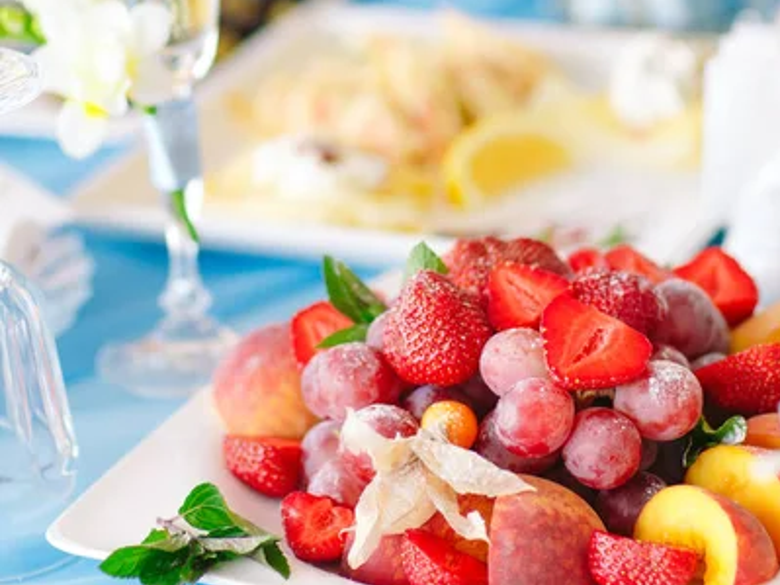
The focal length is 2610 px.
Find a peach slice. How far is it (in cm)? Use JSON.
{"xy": [710, 537], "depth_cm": 77.8}
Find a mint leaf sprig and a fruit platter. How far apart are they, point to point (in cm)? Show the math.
Mint leaf sprig: pixel (194, 544), depth ≈ 80.0 cm
Fruit platter: pixel (519, 456), depth ≈ 79.8 cm
Difference in the image plane ≈ 10.3 cm
Depth difference = 80.0 − 79.8 = 0.2 cm
Straight-line distance = √(difference in the image plane² + depth difference²) = √(10.3² + 0.2²) = 10.3 cm
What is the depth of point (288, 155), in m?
1.15
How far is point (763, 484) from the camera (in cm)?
79.1
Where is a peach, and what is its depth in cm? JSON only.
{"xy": [769, 499], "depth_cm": 79.0}
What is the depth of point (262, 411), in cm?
86.6
